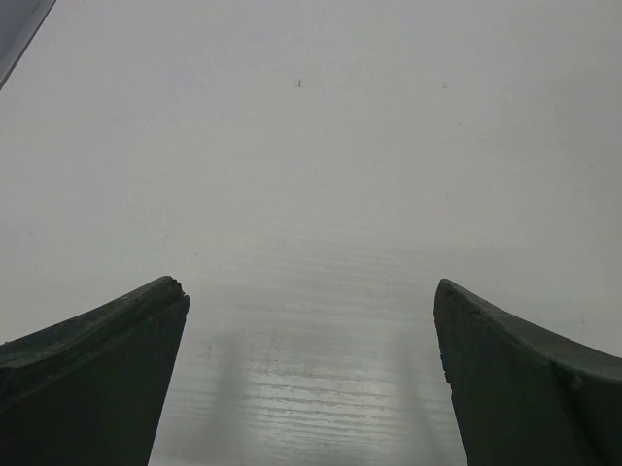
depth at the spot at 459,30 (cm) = 28.8
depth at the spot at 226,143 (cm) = 24.9
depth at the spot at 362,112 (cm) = 25.6
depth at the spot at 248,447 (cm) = 17.1
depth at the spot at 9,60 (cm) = 30.3
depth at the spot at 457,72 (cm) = 26.9
